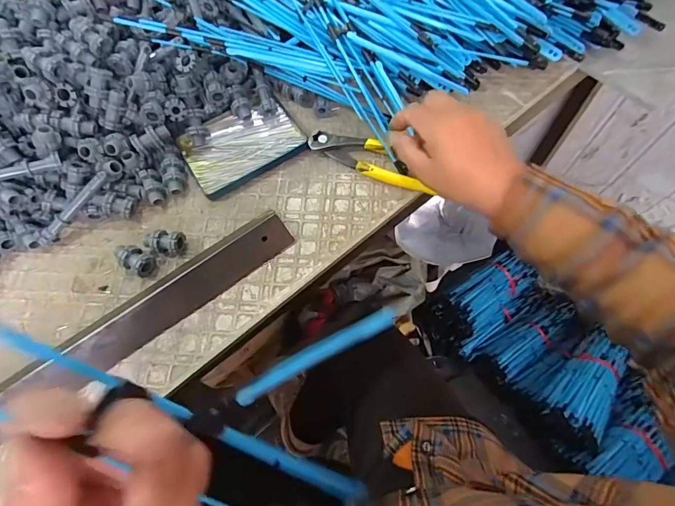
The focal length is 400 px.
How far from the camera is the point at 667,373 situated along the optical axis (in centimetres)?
28.0

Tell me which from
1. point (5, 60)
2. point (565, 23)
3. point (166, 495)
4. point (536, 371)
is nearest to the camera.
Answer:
point (166, 495)

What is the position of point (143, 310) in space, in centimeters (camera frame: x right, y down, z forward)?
(-17.7, 5.2, 36.5)

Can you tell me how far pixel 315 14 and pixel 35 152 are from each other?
33.2 centimetres

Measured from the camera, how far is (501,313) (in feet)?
3.351

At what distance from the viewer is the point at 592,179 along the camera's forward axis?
785 millimetres

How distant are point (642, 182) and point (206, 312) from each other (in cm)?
76.9

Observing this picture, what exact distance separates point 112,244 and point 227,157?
15.2 centimetres

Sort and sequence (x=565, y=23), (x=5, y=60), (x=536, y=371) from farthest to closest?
(x=536, y=371) > (x=565, y=23) > (x=5, y=60)

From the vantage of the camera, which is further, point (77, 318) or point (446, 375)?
point (446, 375)

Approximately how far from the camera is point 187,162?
0.447 metres

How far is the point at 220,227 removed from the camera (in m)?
0.416

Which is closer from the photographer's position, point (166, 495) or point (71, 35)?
point (166, 495)

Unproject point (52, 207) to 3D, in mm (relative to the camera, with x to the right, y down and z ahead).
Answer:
(-293, -47, 411)

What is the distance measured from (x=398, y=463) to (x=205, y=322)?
0.911ft

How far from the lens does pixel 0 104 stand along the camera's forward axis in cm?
41.0

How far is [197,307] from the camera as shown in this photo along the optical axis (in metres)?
0.382

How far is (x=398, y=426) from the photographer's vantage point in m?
0.484

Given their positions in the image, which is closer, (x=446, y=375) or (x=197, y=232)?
(x=197, y=232)

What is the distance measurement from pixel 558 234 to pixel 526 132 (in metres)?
0.627

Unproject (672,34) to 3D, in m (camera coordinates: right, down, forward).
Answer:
(0.391, -0.255, 0.467)

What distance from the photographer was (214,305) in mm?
383

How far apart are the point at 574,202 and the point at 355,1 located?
0.352m
